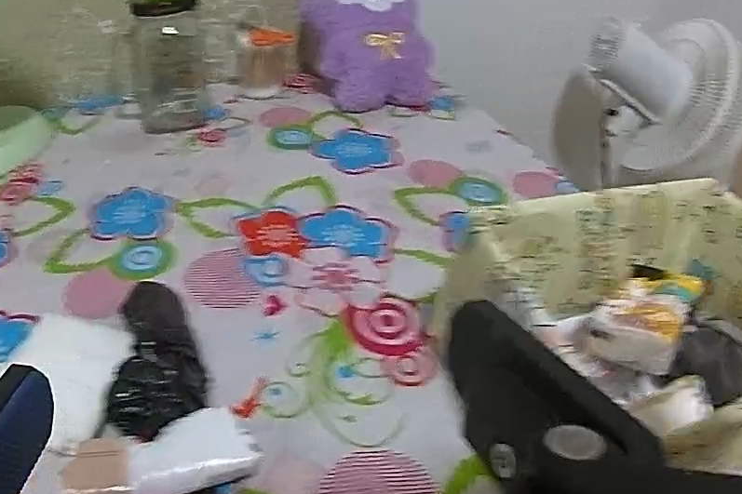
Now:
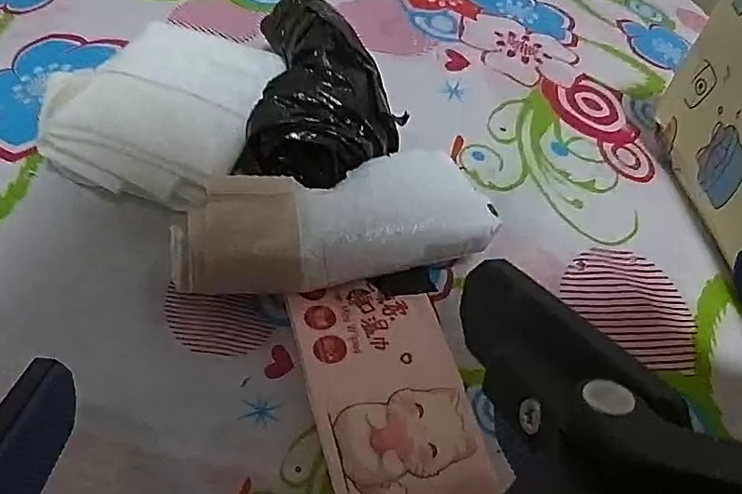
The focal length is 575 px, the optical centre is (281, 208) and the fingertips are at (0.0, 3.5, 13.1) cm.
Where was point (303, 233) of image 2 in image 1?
[130, 474]
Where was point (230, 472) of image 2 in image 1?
out of view
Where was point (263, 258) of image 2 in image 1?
[107, 490]
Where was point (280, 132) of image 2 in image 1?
[121, 407]
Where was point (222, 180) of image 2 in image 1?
[86, 443]
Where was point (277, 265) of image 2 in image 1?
out of view
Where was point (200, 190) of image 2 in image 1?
[79, 444]
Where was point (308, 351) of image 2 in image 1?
out of view
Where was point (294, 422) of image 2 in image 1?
out of view
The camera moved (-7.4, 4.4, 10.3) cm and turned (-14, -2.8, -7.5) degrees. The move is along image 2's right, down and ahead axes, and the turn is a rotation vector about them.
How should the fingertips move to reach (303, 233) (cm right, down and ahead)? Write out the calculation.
In image 1: (130, 474)
Lens distortion: too large to triangulate
Estimated depth ≈ 15.5 cm
Right of the camera = (x − centre x) × depth ÷ focal length = (303 − 281) × 15.5 ÷ 575 = 0.6 cm
Down from the camera = (y − centre y) × depth ÷ focal length = (233 − 208) × 15.5 ÷ 575 = 0.7 cm
Offset = (right, down, depth) − fingertips = (0.6, 0.7, 15.5) − (0.0, 3.5, 13.1) = (0.6, -2.8, 2.4) cm
Between the fingers? no
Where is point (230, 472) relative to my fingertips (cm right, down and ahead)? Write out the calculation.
In image 1: out of view, so can't triangulate
Estimated depth ≈ 13.1 cm
Right of the camera ≈ -1.3 cm
Down from the camera ≈ 6.5 cm
Offset = (right, down, depth) − fingertips = (-1.3, 6.5, 13.1) − (0.0, 3.5, 13.1) = (-1.3, 3.0, 0.0) cm
Between the fingers? no
